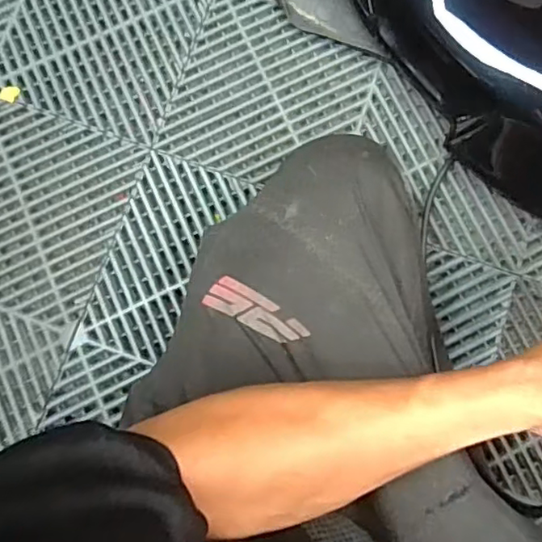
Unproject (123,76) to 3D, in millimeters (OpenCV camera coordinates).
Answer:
(-158, -214, 600)

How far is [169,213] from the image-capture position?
596 millimetres

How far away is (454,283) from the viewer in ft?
1.901

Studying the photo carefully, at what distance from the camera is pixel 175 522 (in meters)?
0.314

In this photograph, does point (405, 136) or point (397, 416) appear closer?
point (397, 416)

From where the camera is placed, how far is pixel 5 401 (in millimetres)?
606

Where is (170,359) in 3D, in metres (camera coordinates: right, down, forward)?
(-0.077, 0.063, 0.479)

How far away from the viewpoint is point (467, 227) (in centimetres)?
57.8

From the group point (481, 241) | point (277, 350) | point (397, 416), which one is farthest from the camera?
point (481, 241)

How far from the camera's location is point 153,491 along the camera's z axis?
1.019 feet

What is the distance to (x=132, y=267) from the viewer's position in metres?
0.600

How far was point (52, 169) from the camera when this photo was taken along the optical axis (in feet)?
2.007

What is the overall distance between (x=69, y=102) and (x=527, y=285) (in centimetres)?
51.5

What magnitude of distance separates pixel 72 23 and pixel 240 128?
224 millimetres

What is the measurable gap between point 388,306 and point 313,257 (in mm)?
68

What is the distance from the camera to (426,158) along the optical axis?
57.8 centimetres

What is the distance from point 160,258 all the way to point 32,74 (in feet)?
0.808

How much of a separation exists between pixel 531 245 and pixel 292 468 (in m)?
0.365

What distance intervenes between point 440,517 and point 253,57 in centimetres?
45.0

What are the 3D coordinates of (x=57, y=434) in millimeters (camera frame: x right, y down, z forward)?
(-106, 77, 321)

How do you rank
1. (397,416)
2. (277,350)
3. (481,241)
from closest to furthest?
1. (397,416)
2. (277,350)
3. (481,241)

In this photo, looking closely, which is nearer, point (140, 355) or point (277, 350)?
point (277, 350)

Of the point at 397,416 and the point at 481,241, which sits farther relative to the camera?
the point at 481,241
